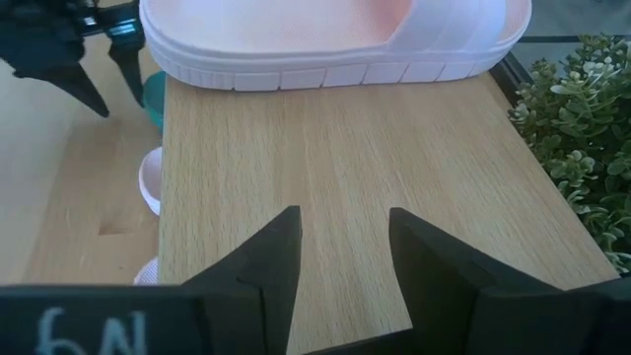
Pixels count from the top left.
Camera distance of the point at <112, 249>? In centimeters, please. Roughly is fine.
26 cm

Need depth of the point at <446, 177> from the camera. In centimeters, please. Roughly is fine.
17 cm

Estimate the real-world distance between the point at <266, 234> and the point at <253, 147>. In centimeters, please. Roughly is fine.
8 cm

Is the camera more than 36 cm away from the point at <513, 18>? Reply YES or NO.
NO

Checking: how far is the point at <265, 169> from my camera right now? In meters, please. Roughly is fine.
0.16 m

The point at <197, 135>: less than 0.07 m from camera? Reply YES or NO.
NO

